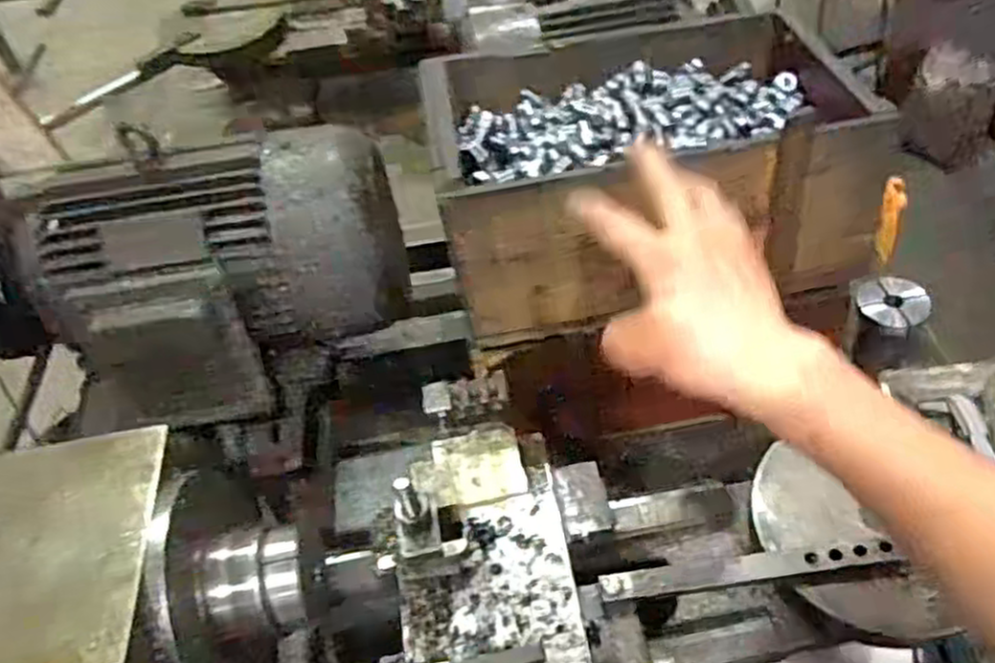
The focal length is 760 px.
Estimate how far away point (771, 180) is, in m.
0.61
